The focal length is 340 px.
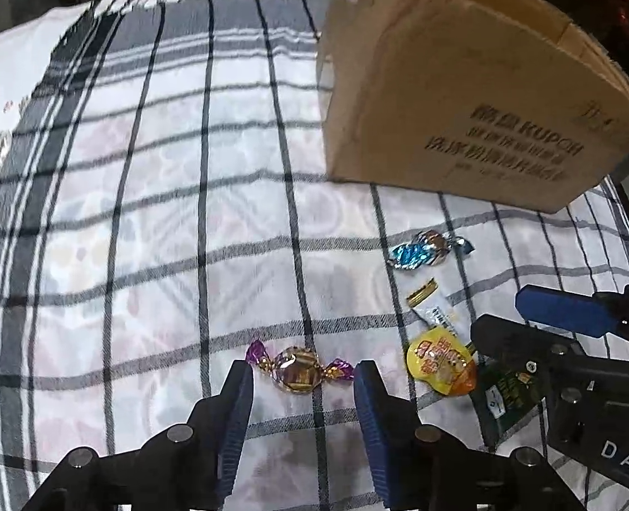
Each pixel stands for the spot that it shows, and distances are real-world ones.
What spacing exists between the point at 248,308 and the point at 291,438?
77mm

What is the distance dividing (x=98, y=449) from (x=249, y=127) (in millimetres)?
242

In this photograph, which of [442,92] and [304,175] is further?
[304,175]

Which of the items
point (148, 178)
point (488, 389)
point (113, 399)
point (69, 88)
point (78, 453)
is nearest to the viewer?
point (78, 453)

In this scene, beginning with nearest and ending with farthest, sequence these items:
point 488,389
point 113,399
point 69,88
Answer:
point 113,399 → point 488,389 → point 69,88

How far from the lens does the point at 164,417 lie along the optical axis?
0.516 feet

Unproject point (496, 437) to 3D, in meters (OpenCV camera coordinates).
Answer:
(0.119, 0.114, 0.176)

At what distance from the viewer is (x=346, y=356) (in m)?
0.189

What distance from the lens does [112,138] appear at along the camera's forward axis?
0.739 ft

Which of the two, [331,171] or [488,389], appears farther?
[331,171]

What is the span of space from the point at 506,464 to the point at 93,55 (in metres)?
0.447

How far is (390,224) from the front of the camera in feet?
0.763

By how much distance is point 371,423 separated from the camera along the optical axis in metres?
0.089

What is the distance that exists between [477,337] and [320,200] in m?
0.137

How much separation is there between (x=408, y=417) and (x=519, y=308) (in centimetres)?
11.3

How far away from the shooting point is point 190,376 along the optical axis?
0.556 ft

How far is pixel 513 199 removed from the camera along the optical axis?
25.5 centimetres

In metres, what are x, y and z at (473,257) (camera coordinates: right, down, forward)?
(0.119, 0.000, 0.236)

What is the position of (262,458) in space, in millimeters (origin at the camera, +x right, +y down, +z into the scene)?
(-27, 107, 158)

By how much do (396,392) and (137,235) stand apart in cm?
18.6

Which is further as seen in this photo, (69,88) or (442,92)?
(69,88)

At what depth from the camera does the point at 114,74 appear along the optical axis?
0.846 ft

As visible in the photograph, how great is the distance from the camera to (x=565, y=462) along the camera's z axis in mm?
180
